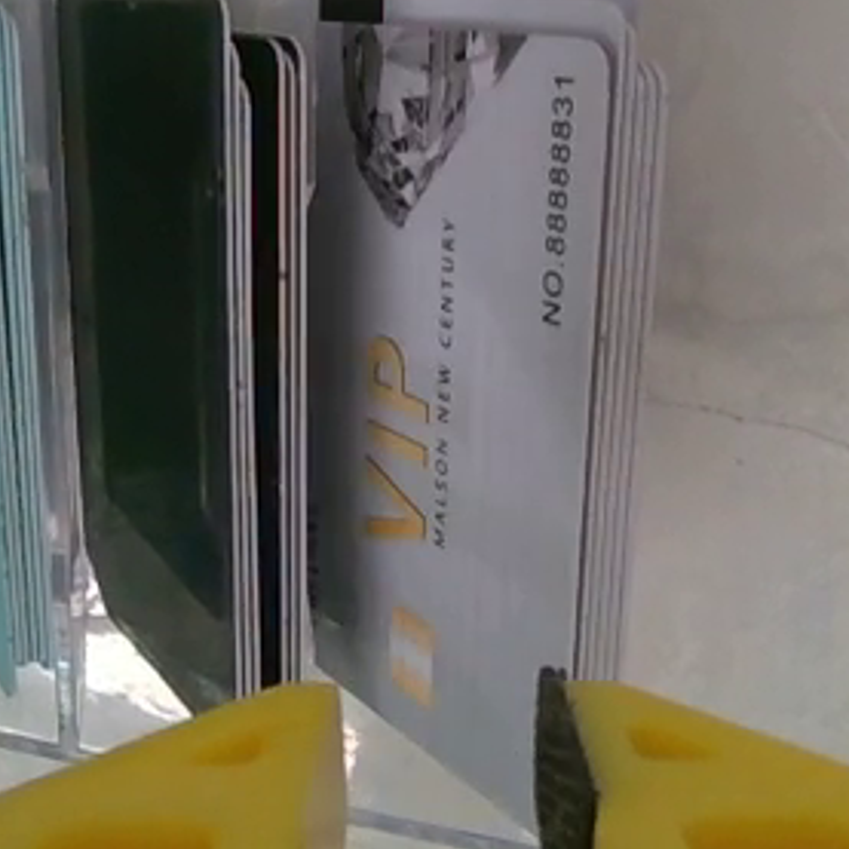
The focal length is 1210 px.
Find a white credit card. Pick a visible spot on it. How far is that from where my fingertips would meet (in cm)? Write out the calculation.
Where the fingertips would meet: at (446, 746), depth: about 9.3 cm
White credit card: at (458, 209), depth: about 12.8 cm
Forward = object depth - fingertip depth = 12.8 - 9.3 = 3.5 cm
Right of the fingertips: about 0.2 cm
Down from the fingertips: about -4.4 cm
Straight-line distance = sqrt(forward^2 + right^2 + down^2) = sqrt(3.5^2 + 0.2^2 + (-4.4)^2) = 5.6 cm
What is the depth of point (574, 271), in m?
0.117
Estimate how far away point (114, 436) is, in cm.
14.3
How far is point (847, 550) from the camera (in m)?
0.194
